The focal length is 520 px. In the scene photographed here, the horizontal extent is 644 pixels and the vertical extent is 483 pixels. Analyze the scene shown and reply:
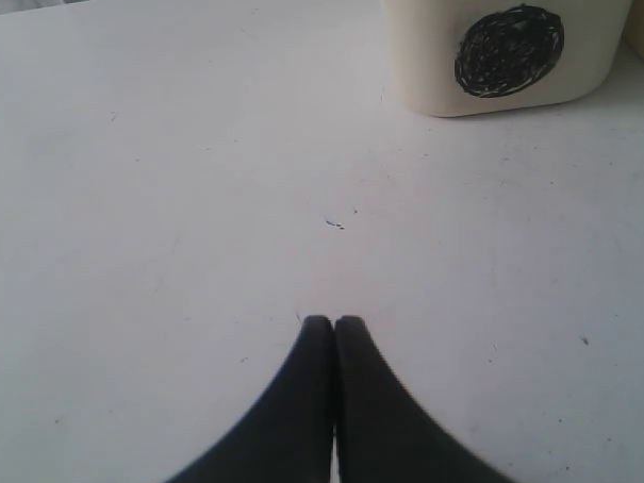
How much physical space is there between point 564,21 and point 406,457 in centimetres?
31.7

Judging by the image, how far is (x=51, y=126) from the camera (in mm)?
455

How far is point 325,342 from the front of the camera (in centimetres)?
10.2

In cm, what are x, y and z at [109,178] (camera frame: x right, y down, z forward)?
(-15.8, -4.7, 39.0)

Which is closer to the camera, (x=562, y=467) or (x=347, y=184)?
(x=562, y=467)

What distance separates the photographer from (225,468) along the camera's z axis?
65 millimetres

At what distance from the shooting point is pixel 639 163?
31.5 cm

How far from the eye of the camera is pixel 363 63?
1.466 ft

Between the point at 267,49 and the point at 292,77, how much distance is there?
64mm

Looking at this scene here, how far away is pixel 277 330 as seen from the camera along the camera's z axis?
0.897 ft

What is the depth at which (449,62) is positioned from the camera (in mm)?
330

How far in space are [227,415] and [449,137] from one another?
0.756ft

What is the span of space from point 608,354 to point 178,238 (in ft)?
0.80

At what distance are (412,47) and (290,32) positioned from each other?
21.5 centimetres

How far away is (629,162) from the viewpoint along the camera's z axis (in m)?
0.32

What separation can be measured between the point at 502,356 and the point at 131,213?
0.825 feet

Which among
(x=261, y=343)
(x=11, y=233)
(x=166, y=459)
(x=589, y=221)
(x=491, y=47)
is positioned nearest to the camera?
(x=166, y=459)

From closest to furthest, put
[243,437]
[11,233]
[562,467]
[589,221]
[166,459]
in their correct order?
[243,437]
[562,467]
[166,459]
[589,221]
[11,233]

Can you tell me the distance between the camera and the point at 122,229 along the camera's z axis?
1.141 feet

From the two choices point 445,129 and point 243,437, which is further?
point 445,129

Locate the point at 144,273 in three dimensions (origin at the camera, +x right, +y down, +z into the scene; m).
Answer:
(-0.106, 0.019, 0.316)

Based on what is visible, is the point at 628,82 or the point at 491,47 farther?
the point at 628,82

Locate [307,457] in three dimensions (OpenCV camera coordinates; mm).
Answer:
(-2, 27, 68)
